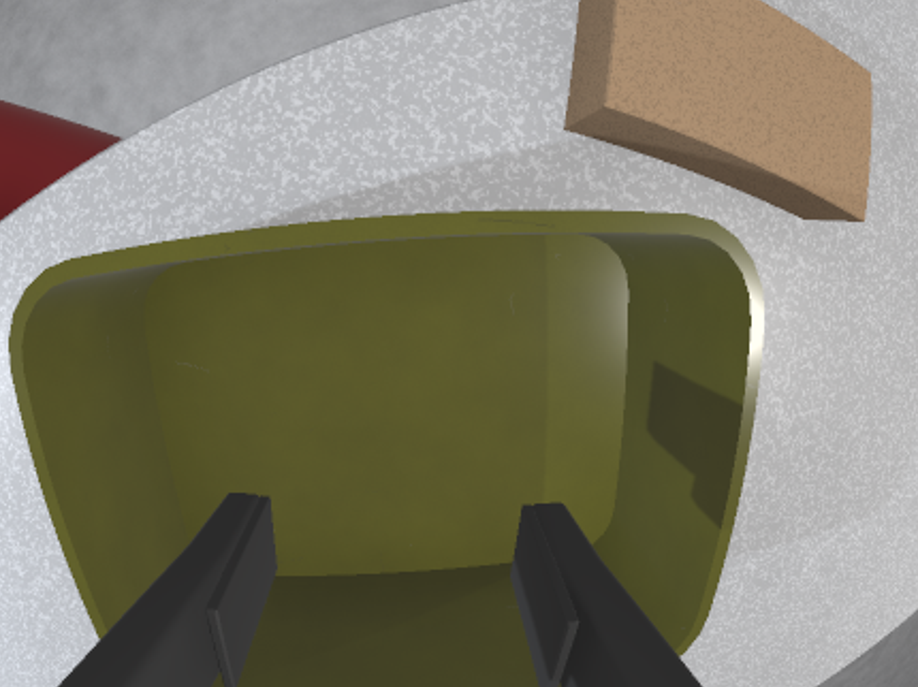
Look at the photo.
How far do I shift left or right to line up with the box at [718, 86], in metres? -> 0.113 metres right
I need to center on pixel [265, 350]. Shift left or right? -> Left
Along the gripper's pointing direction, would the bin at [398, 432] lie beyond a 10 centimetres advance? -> No
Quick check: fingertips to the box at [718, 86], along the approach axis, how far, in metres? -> 0.055 metres
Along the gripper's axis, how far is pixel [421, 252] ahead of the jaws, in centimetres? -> 8.9 centimetres
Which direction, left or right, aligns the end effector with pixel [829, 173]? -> Right
